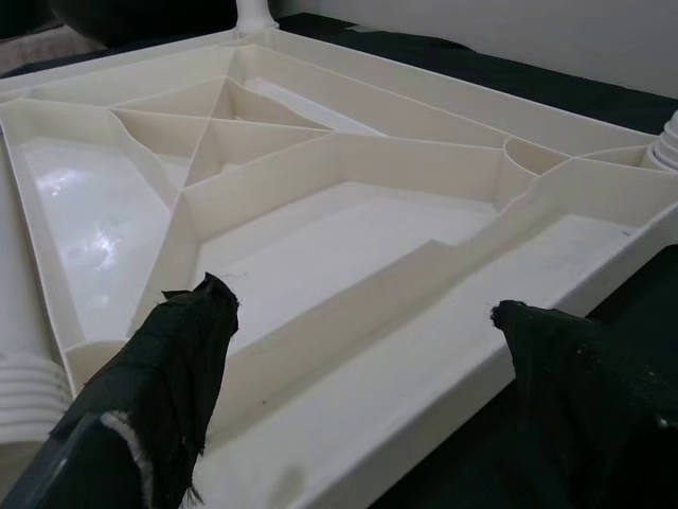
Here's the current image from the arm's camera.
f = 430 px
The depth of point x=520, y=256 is 0.187 meters.
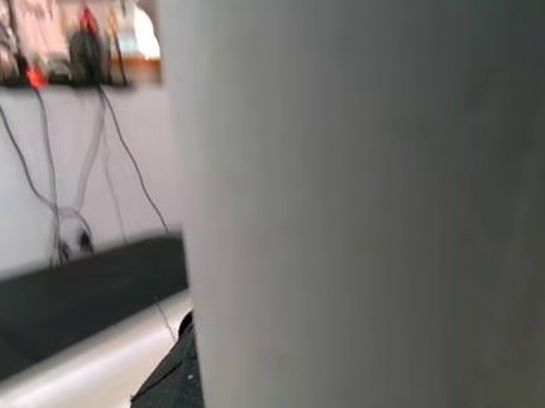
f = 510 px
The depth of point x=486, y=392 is 0.050 meters.
